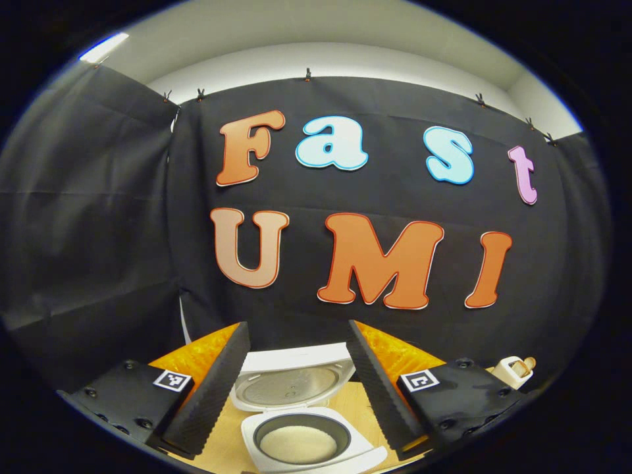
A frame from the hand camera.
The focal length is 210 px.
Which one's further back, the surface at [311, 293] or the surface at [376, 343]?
the surface at [311, 293]
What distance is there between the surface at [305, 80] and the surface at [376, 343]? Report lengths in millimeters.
approx 973 millimetres
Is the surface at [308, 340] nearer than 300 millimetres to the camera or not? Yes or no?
No.
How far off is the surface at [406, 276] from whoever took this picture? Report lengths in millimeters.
Roughly 597 millimetres from the viewpoint.
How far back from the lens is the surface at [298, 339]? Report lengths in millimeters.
That's 699 millimetres.
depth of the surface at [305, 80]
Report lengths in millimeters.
It's roughly 642 millimetres from the lens.
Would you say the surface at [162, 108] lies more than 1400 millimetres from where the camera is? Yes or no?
No.
